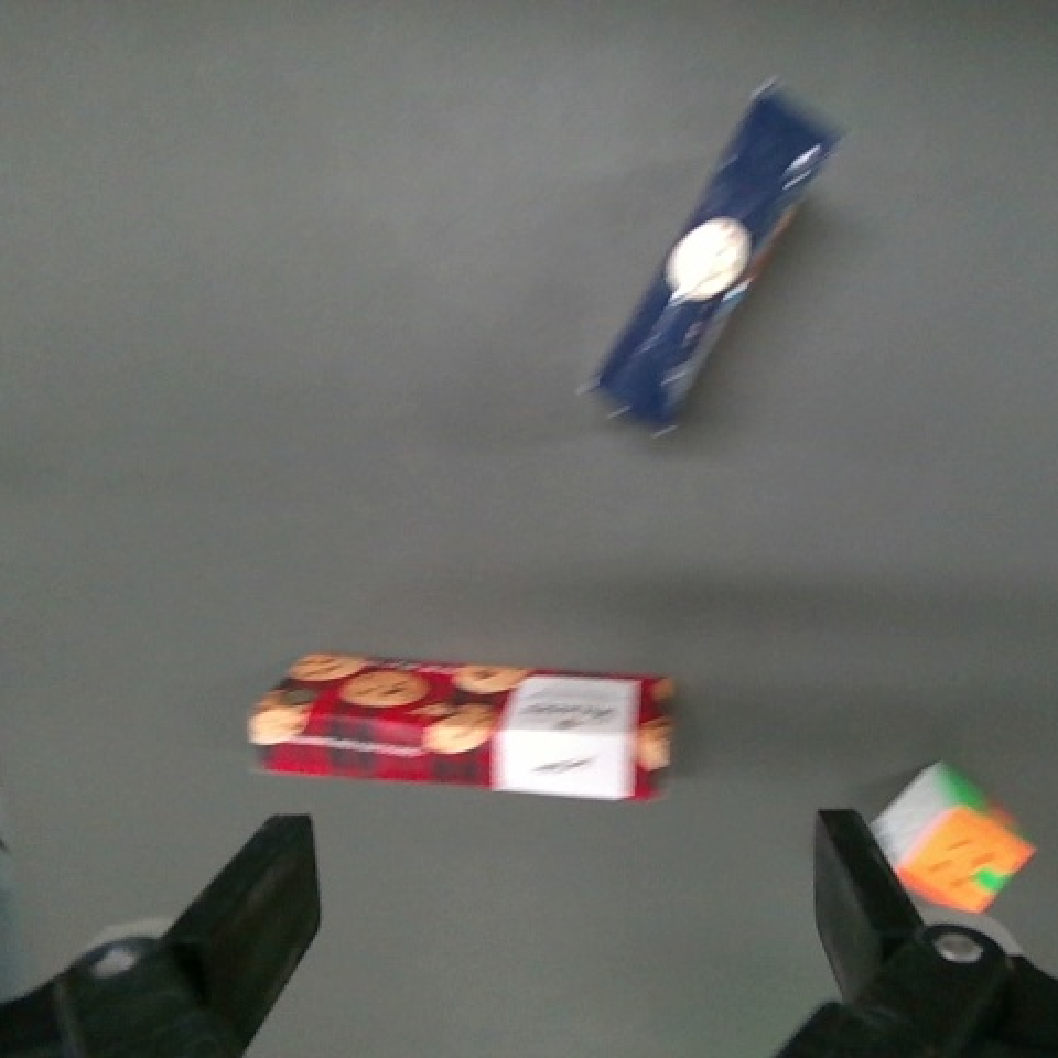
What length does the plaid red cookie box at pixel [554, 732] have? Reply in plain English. Around 23.7 cm long.
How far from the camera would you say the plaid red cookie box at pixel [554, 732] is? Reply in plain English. Somewhere near 48.3 cm.
